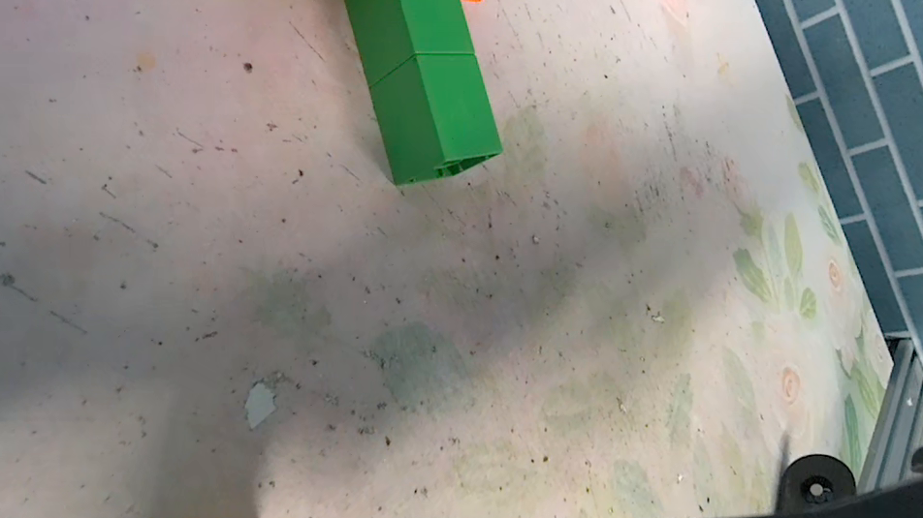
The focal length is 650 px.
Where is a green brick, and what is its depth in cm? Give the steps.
Position in the image: (431, 106)
Opposite edges: (380, 129), (489, 100)
Apparent size = sqrt((489 - 380)^2 + (129 - 100)^2) = 113 px
Actual size: about 4.4 cm
Distance from the camera = focal length * actual size / apparent size = 650 * 4.4 / 113 = 25.3 cm
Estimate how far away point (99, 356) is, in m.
0.177
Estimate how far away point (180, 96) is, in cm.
20.8
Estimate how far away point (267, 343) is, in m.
0.209
